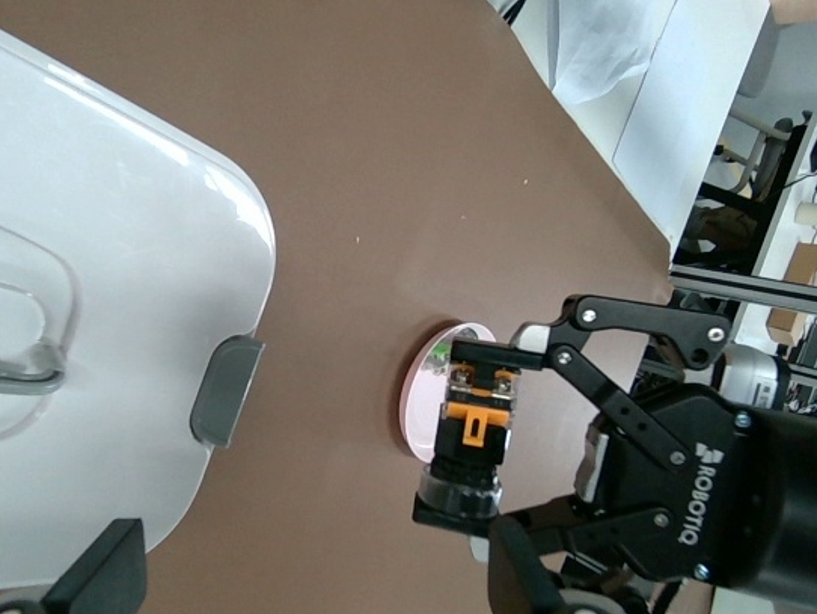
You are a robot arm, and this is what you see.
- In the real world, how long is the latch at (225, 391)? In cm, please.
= 6.4
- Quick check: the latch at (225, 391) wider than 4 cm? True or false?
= false
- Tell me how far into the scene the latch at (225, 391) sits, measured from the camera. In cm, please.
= 32.6
